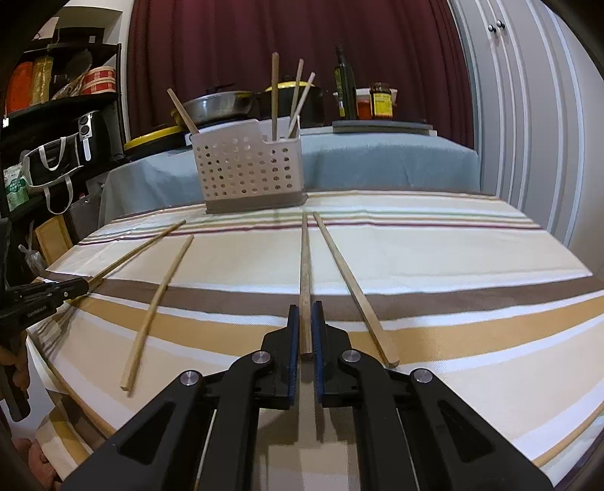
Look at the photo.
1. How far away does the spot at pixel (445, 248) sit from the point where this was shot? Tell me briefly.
The spot at pixel (445, 248) appears at a camera distance of 202mm.
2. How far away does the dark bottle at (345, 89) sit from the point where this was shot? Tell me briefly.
The dark bottle at (345, 89) appears at a camera distance of 539mm.
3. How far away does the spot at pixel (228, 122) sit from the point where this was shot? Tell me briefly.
The spot at pixel (228, 122) appears at a camera distance of 637mm.
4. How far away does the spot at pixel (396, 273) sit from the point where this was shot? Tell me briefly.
The spot at pixel (396, 273) appears at a camera distance of 178mm.
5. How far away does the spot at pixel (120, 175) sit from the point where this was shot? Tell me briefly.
The spot at pixel (120, 175) appears at a camera distance of 632mm.
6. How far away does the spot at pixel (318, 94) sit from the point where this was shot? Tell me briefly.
The spot at pixel (318, 94) appears at a camera distance of 607mm.
